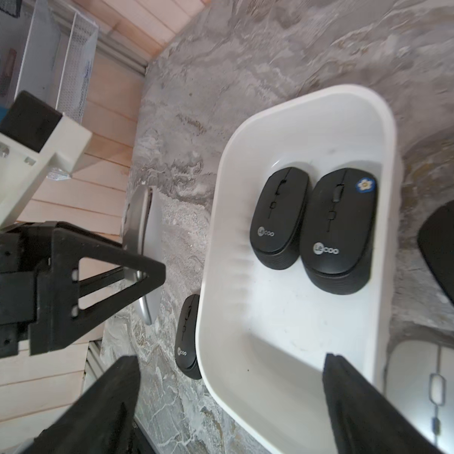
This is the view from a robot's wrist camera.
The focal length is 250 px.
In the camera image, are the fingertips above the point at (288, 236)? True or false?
False
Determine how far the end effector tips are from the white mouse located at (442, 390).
0.143 metres
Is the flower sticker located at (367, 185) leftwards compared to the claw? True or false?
False
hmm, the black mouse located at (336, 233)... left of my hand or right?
Right
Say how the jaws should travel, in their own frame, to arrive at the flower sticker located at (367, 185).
Right by 0.104 metres, up by 0.024 metres and forward by 0.129 metres
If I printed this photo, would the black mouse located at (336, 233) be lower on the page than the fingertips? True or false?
False
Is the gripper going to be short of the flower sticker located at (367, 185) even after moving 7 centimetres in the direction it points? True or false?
True
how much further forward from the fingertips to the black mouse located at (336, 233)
0.115 metres
